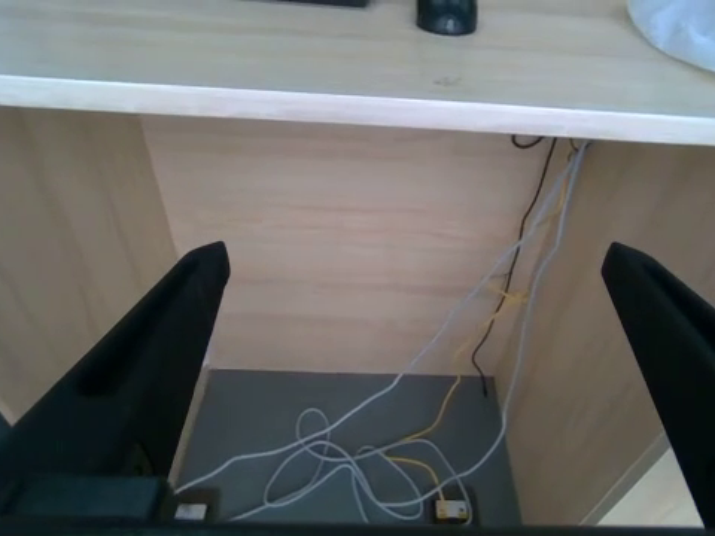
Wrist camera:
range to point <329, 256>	108.6 centimetres
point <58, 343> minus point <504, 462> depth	-50.1 centimetres
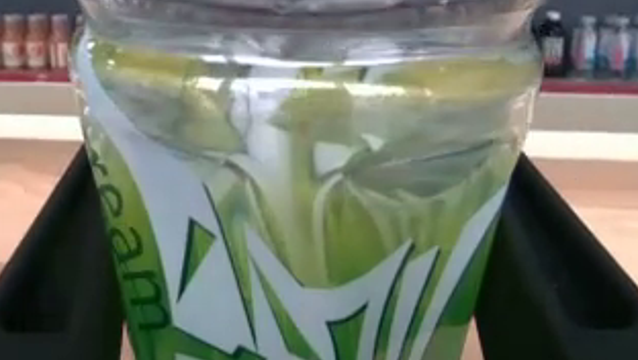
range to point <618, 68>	192.9 centimetres
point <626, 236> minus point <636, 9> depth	-152.5 centimetres
